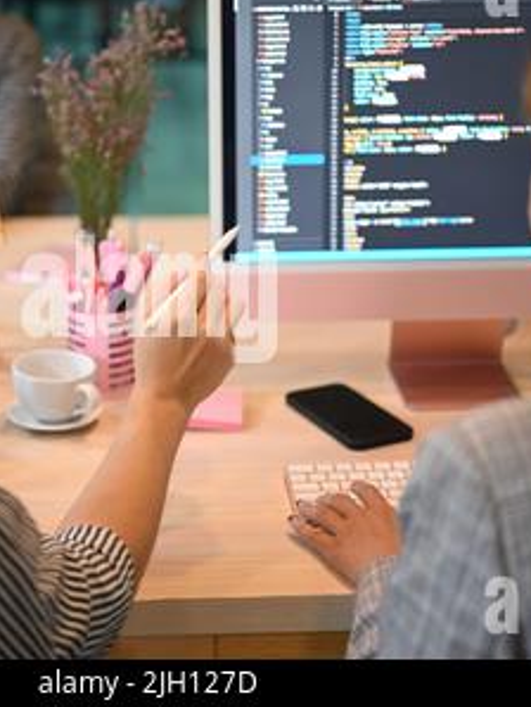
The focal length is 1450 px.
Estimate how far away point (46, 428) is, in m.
1.663
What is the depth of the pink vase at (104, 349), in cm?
176.0
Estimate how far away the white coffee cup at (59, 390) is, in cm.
166.9
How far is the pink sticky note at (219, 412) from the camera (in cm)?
168.3
